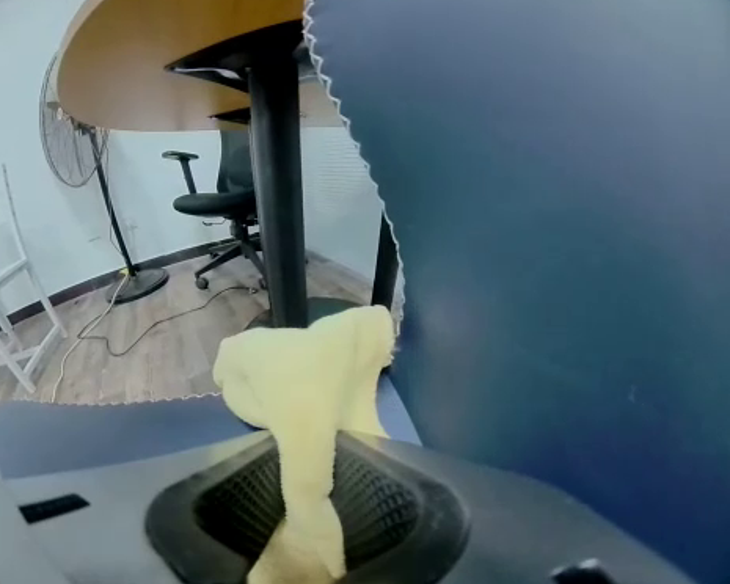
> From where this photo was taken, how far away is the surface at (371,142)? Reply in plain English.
The depth of the surface at (371,142) is 93 mm.
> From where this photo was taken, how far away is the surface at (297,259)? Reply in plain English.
The depth of the surface at (297,259) is 388 mm.
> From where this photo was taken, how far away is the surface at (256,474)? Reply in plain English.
The depth of the surface at (256,474) is 66 mm.
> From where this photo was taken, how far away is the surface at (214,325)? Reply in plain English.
The depth of the surface at (214,325) is 785 mm.
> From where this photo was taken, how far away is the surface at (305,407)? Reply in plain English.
The depth of the surface at (305,407) is 93 mm.
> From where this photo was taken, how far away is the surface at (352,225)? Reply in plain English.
The depth of the surface at (352,225) is 1228 mm.
